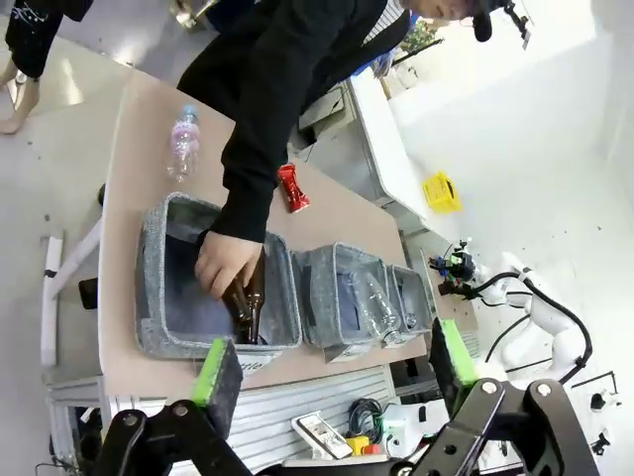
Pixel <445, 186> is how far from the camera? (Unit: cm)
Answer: Roughly 248.3cm
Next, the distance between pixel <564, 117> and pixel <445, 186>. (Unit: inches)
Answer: Roughly 50.8in
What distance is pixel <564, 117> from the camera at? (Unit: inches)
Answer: Roughly 92.9in
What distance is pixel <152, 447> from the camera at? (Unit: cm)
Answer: Roughly 8.6cm
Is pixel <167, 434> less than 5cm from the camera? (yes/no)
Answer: No
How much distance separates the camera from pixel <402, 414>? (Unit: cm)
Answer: Roughly 108.7cm
